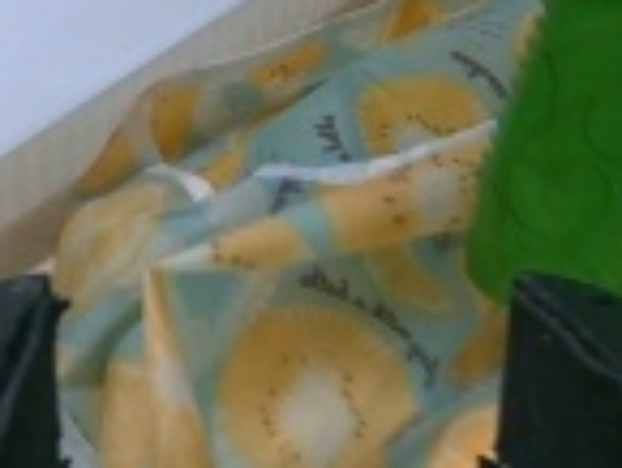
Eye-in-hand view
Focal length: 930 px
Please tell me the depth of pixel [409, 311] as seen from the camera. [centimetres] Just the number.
21.8
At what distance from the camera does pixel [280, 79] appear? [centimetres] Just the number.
28.1
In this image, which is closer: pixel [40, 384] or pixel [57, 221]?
pixel [40, 384]
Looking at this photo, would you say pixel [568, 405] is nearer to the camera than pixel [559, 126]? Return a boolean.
True
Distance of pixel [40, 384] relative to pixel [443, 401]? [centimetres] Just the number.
15.0
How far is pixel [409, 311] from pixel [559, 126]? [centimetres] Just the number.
8.2
